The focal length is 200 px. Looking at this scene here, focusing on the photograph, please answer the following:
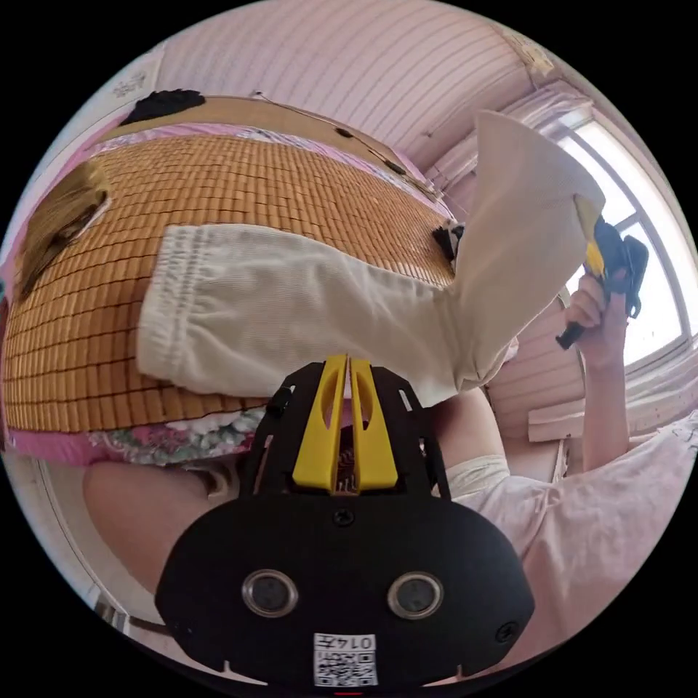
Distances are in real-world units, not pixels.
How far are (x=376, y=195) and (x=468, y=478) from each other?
2.724 ft

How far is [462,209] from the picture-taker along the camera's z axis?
1435mm

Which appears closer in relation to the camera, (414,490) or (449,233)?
(414,490)

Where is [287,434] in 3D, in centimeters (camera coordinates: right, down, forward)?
(-2.4, 3.0, 7.3)

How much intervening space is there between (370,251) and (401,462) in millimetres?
473

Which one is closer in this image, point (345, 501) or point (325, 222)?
point (345, 501)

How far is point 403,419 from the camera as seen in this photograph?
0.08 metres

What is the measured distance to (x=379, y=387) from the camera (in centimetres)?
9.7

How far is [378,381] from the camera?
4.00 inches

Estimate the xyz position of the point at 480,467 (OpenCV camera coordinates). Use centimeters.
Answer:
(22.2, 19.2, 27.7)

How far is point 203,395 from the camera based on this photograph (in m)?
0.19

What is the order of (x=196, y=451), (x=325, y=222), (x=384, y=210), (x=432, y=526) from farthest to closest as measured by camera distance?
(x=384, y=210) > (x=325, y=222) > (x=196, y=451) > (x=432, y=526)

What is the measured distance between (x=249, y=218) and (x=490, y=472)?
614mm

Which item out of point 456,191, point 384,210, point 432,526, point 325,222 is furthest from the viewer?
point 456,191

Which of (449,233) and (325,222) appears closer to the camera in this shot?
(325,222)

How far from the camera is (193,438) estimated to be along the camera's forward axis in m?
0.18

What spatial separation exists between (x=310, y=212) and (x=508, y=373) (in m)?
1.80

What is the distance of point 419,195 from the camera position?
870 mm

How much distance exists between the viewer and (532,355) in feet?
4.04

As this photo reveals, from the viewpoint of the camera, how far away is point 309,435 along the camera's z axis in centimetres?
7.4

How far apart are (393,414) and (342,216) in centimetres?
52.0

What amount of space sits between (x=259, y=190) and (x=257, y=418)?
0.45m

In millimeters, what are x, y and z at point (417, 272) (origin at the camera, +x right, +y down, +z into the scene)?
(185, -230, 523)
